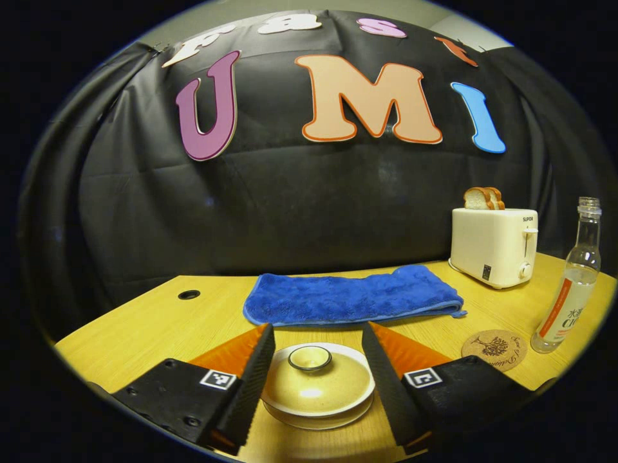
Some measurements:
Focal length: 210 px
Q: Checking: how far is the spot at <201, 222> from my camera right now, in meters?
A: 0.489
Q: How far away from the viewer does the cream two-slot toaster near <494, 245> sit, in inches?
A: 9.8
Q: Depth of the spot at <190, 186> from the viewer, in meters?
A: 0.468
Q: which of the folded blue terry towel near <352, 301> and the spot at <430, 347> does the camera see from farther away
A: folded blue terry towel near <352, 301>
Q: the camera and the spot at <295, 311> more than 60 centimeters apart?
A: Nope.
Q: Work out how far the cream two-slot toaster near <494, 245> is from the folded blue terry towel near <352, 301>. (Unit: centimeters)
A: 27.3
